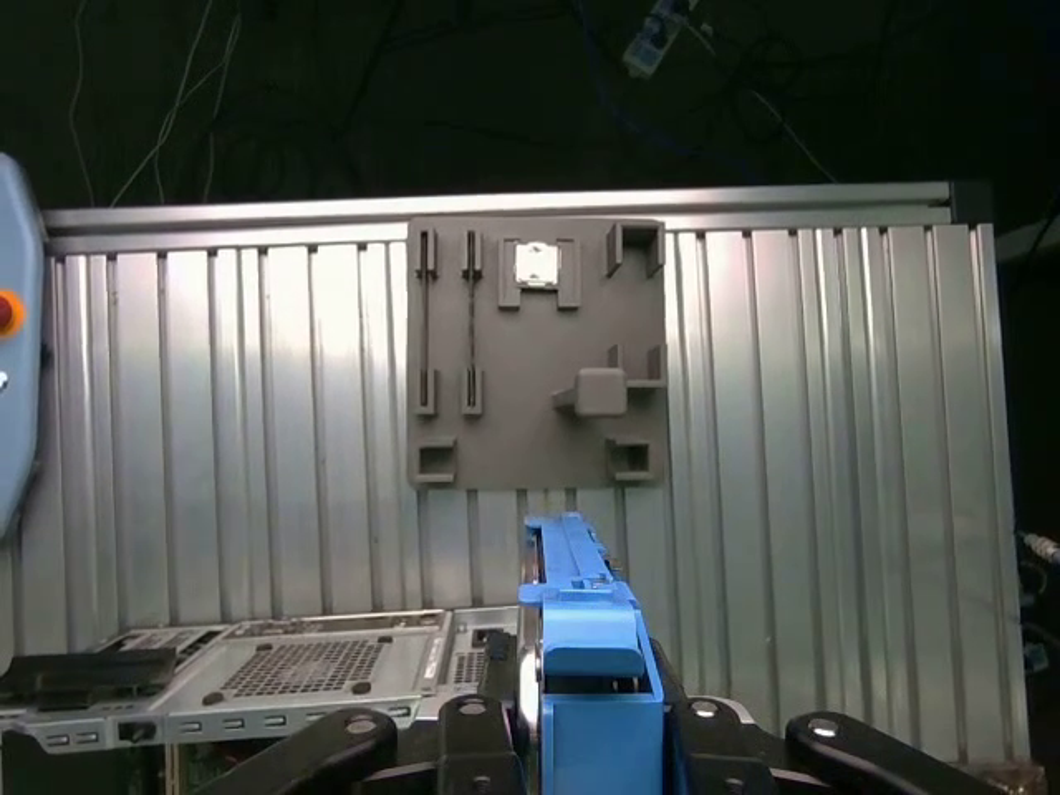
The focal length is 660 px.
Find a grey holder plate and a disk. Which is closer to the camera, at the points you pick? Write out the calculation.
Grey holder plate: pixel (539, 358), depth ≈ 52.6 cm
Disk: pixel (578, 636), depth ≈ 11.9 cm
Comparison: 11.9 < 52.6
Closer to the camera: disk
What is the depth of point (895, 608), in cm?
54.0
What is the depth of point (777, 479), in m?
0.540
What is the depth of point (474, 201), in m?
0.533
